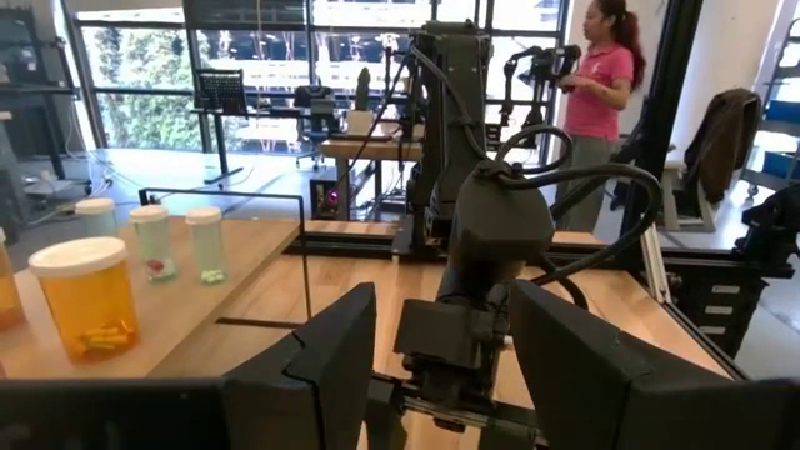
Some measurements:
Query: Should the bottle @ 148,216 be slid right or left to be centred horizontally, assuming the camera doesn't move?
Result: Right
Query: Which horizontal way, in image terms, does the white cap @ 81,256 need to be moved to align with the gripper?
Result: Right
